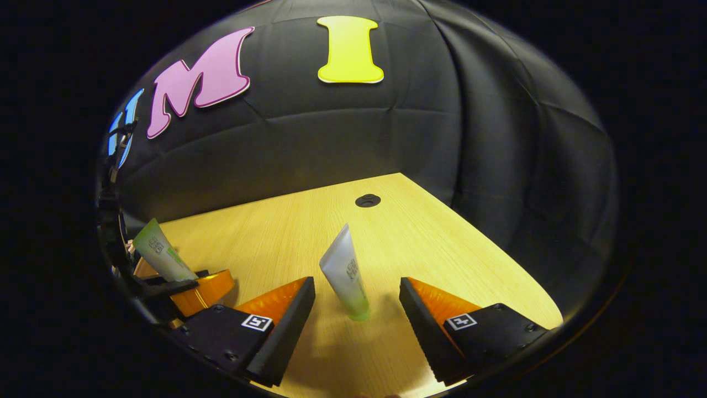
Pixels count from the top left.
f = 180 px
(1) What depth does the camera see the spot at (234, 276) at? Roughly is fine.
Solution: Somewhere near 0.21 m.
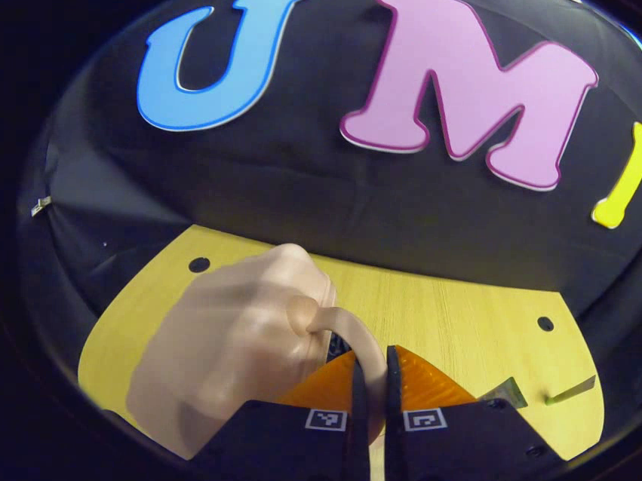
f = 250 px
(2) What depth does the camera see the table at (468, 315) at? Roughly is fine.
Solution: Somewhere near 0.42 m.
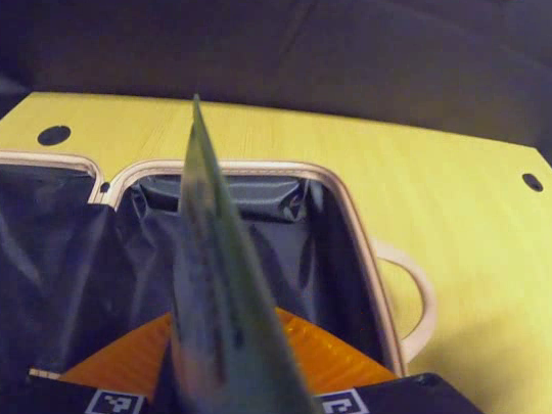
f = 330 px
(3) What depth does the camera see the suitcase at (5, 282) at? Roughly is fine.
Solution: Somewhere near 0.20 m.
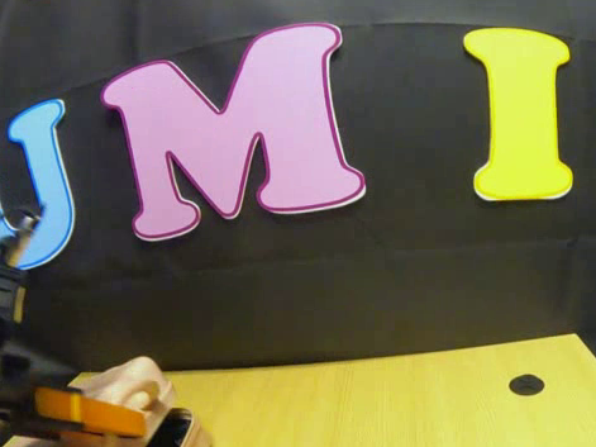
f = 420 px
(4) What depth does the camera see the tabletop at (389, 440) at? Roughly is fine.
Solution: Somewhere near 0.47 m.
